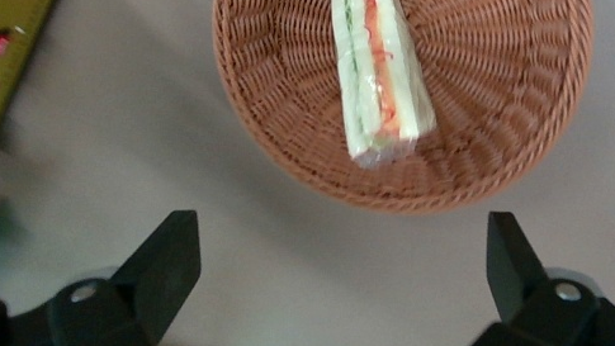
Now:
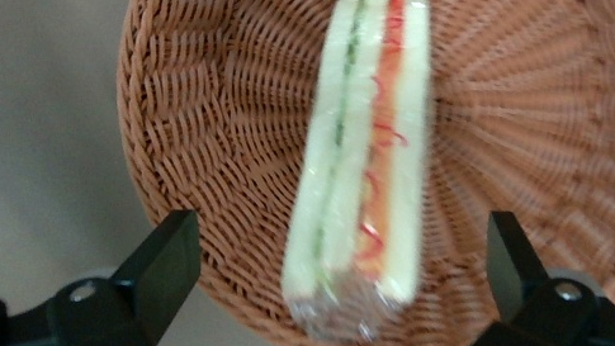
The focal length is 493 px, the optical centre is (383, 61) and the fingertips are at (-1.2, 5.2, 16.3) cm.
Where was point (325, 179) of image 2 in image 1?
[353, 91]
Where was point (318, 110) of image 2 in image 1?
[339, 56]
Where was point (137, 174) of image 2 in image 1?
[255, 136]
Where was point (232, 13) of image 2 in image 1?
[273, 21]
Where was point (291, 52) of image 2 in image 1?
[317, 31]
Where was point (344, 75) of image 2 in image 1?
[348, 31]
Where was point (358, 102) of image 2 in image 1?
[359, 43]
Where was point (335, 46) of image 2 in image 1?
[338, 16]
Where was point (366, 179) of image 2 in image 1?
[376, 83]
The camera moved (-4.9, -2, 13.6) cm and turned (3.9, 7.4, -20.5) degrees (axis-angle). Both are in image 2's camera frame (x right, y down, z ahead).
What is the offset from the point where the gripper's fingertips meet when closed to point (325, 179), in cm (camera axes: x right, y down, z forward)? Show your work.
In image 1: (353, 91)
Lens distortion: small
With the camera's turn undone = (353, 91) rotated by (-3.9, -7.4, 20.5) degrees = (274, 101)
Parallax in y = 101 − 179 = -78 px
Pixels from centre = 101 − 61 = 40 px
Depth = (focal length × move down − pixels from centre × move ahead) / parallax = (493 × (-2) − 40 × 13.6) / (-78) = (-986 − 544) / (-78) = -1530 / (-78) = 19.6 cm
Right of the camera = (x − centre x) × depth / focal length = (325 − 383) × 19.6 / 493 = -2.3 cm
Down from the camera = (y − centre y) × depth / focal length = (179 − 61) × 19.6 / 493 = 4.7 cm
Offset = (right, down, depth) − fingertips = (-2.3, 4.7, 19.6) − (-1.2, 5.2, 16.3) = (-1.1, -0.5, 3.3) cm
Would the fingertips close on that exact spot? no
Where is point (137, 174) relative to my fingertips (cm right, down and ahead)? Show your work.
In image 1: (255, 136)
Lens distortion: small
With the camera's turn undone = (255, 136) rotated by (-3.9, -7.4, 20.5) degrees = (158, 110)
Parallax in y = 110 − 174 = -64 px
Pixels from centre = 110 − 61 = 49 px
Depth = (focal length × move down − pixels from centre × move ahead) / parallax = (493 × (-2) − 49 × 13.6) / (-64) = (-986 − 666.4) / (-64) = -1652.4 / (-64) = 25.8 cm
Right of the camera ≈ -13.0 cm
Down from the camera ≈ 6.0 cm
Offset = (right, down, depth) − fingertips = (-13.0, 6.0, 25.8) − (-1.2, 5.2, 16.3) = (-11.8, 0.8, 9.5) cm
Would the fingertips close on that exact spot? no
